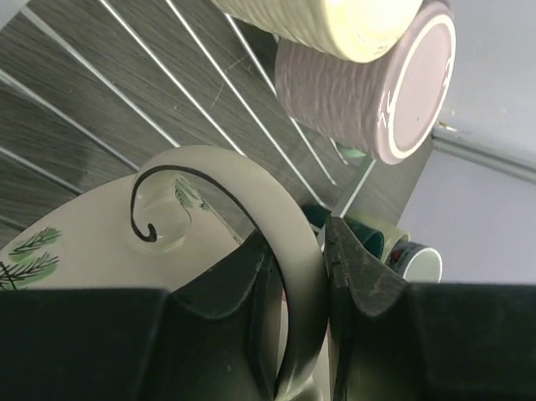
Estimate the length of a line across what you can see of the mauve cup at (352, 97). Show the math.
Physical span ~ 11.4 cm
Opposite edges: (291, 116), (451, 67)
Span in the image = sqrt((451 - 291)**2 + (116 - 67)**2) = 167 px
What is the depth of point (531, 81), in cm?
49.4
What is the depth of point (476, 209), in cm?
77.0
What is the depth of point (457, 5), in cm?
42.7
